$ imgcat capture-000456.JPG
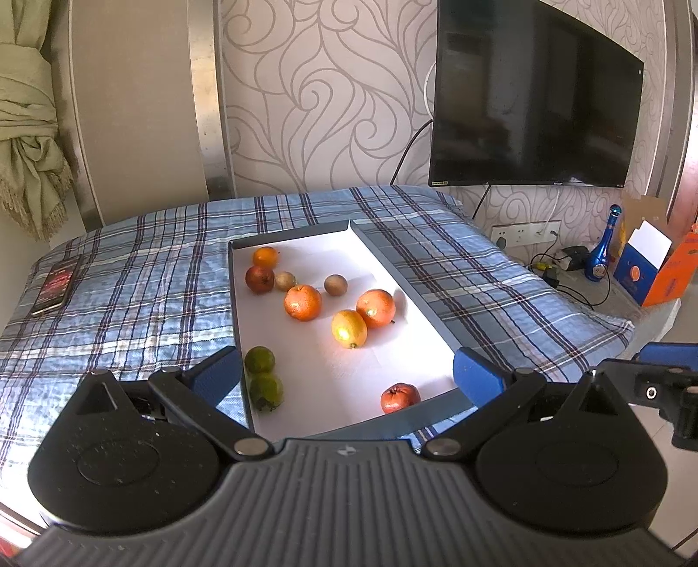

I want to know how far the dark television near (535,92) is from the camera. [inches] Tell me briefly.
It's about 26.0 in away.
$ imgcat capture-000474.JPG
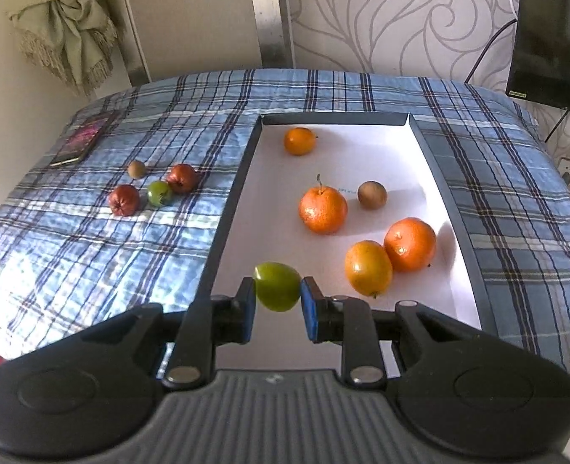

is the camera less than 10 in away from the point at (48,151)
No.
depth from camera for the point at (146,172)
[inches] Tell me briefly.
Roughly 14.2 in.
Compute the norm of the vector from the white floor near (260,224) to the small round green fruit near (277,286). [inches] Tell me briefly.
It's about 5.5 in.
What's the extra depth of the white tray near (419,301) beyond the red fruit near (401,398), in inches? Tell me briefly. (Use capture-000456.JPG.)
3.6 in farther.
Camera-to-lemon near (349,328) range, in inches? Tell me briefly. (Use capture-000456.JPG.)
Maybe 11.7 in.
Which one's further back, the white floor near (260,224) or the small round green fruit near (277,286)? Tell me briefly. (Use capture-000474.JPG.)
It's the white floor.
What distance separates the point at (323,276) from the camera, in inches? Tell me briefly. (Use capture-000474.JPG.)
The camera is 9.1 in from the point at (323,276).
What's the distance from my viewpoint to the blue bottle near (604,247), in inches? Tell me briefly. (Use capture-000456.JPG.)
Close to 38.0 in.
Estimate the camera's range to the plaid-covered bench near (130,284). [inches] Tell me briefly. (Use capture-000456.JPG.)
I'd say 16.2 in.
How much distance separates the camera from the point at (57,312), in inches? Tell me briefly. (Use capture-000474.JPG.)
Depth: 8.6 in.
